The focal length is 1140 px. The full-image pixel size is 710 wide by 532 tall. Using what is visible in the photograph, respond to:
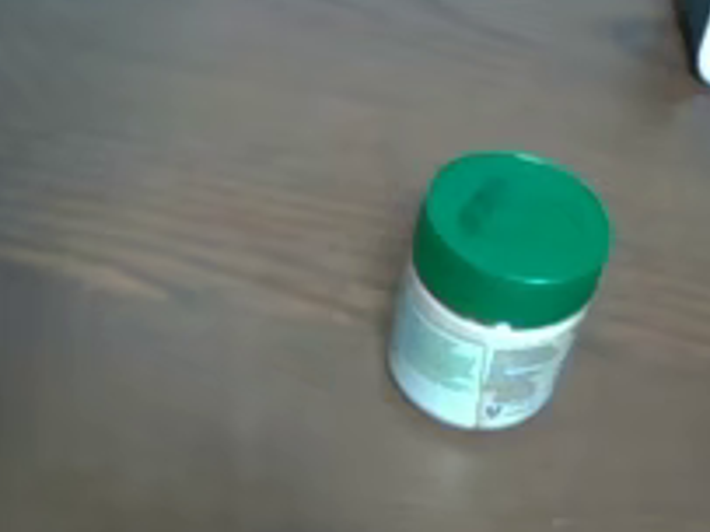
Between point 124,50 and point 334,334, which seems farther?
point 124,50

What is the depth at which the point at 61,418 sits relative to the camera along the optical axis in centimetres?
40.5

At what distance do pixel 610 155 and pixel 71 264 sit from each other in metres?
0.257

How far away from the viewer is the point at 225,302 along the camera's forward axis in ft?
1.478

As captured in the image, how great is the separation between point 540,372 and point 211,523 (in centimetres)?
12.3

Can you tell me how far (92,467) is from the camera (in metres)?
0.393

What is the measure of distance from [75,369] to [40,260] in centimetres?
5.4

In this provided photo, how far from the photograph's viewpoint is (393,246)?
0.485m

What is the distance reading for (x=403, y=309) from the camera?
1.345 feet

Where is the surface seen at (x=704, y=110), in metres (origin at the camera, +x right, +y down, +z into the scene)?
(0.188, -0.084, 0.594)

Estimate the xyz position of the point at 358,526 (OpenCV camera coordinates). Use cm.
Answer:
(0.2, 8.9, 38.9)

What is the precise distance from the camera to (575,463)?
419 millimetres

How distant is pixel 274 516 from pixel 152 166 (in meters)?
0.175

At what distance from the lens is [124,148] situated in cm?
50.2

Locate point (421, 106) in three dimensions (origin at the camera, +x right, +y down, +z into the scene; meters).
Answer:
(0.034, -0.077, 0.556)

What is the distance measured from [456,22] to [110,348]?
11.02 inches

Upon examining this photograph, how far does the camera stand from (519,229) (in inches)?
14.98

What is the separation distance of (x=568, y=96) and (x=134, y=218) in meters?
0.233

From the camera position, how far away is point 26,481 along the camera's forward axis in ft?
1.266
